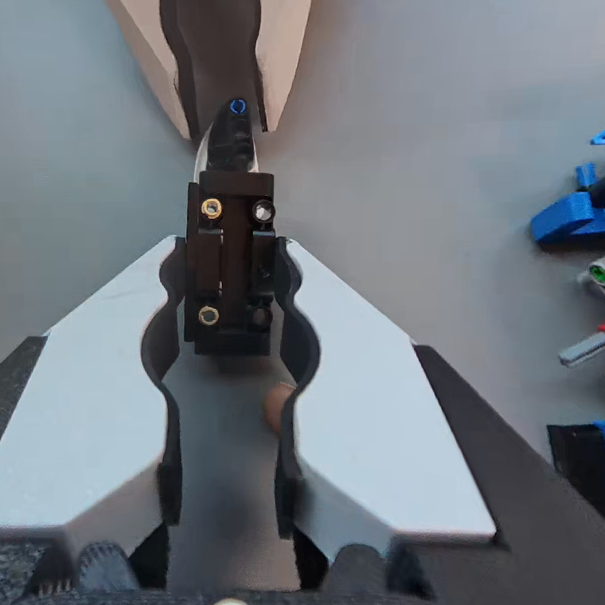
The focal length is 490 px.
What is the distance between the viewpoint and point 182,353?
158 millimetres

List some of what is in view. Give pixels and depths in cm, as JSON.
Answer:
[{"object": "small black lego block", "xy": [229, 272], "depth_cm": 14.8}]

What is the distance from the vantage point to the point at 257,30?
0.478ft

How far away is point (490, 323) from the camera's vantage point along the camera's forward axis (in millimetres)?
167

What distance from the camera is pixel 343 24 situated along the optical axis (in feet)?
0.603

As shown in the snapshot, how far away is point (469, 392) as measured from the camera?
0.088m

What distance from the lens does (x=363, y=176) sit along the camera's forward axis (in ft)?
0.569

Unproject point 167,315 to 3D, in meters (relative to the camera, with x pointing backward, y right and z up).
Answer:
(-0.099, -0.029, -0.002)

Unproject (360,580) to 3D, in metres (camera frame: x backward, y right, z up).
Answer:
(-0.060, 0.006, -0.032)

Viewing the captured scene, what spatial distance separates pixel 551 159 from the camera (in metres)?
0.179

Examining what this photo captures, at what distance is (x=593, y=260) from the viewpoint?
0.174 m
